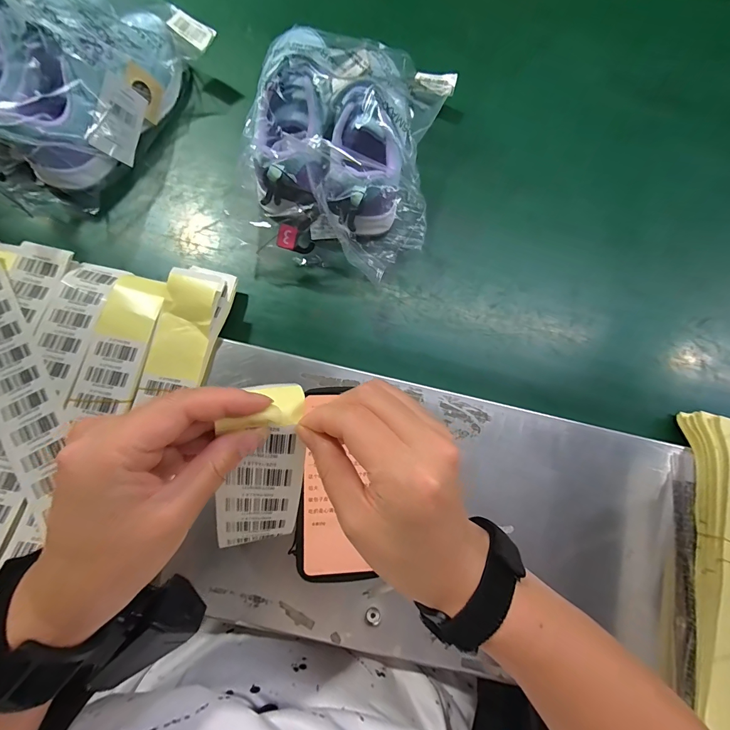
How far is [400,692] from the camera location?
0.31 meters

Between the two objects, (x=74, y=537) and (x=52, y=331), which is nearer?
(x=74, y=537)

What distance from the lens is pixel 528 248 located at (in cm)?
45.0

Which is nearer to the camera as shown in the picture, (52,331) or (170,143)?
(52,331)

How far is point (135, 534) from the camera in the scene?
158mm

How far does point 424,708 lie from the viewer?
0.30 metres

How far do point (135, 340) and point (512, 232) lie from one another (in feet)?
1.49

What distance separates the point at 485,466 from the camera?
0.35 metres

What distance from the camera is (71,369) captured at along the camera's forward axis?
0.33 meters

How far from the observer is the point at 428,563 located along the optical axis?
17.1 centimetres

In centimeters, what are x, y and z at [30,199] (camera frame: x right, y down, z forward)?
(-39.0, -19.3, 40.9)

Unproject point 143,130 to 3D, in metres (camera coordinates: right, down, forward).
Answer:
(-0.268, -0.285, 0.426)

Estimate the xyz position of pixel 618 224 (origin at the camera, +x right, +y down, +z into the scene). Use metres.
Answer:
(0.331, -0.183, 0.459)

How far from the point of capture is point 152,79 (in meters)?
0.41

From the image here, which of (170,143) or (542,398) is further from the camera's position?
(170,143)

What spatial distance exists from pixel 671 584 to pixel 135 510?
47.2 centimetres

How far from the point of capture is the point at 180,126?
1.450ft

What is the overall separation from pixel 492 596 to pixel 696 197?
0.61m

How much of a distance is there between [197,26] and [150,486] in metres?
0.52

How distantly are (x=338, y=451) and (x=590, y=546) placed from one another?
56.5cm

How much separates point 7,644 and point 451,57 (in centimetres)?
70.8

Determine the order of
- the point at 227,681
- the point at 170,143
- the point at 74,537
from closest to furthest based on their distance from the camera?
the point at 74,537
the point at 227,681
the point at 170,143

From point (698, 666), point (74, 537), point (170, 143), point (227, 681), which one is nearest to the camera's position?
point (74, 537)
